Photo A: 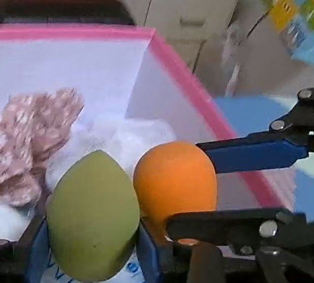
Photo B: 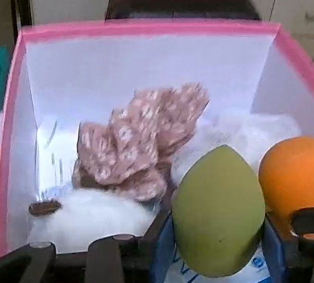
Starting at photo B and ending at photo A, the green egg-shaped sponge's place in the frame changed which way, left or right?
Left.
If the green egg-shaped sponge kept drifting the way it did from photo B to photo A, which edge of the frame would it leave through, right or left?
Left.
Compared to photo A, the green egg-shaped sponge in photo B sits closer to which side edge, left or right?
Right.
